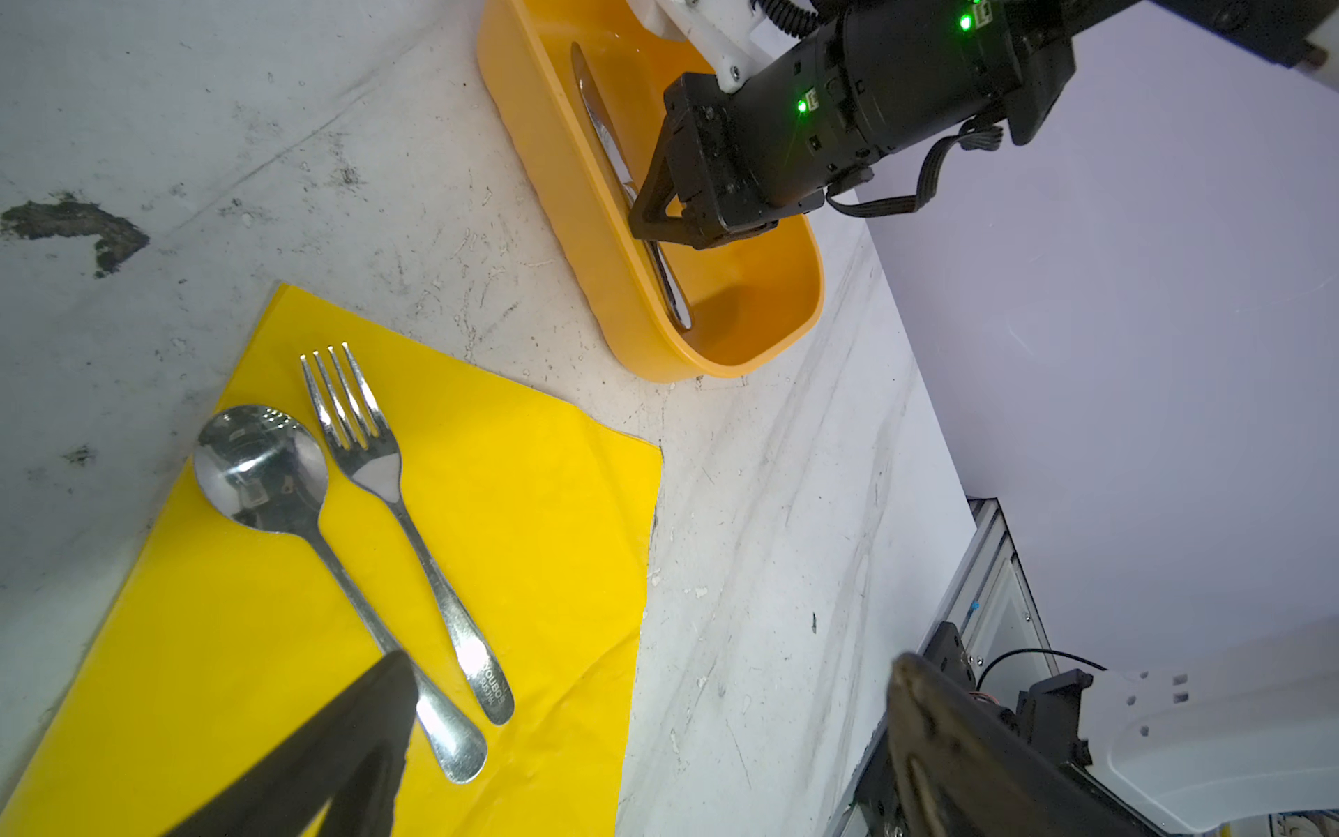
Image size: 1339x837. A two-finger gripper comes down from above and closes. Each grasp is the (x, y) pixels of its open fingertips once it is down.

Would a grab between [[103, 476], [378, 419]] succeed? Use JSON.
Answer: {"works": true}

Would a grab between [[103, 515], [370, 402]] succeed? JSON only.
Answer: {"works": true}

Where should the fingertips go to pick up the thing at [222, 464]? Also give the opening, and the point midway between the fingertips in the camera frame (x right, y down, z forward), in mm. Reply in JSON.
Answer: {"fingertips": [[158, 504], [354, 442]], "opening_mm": 58, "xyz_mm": [-145, 20, 175]}

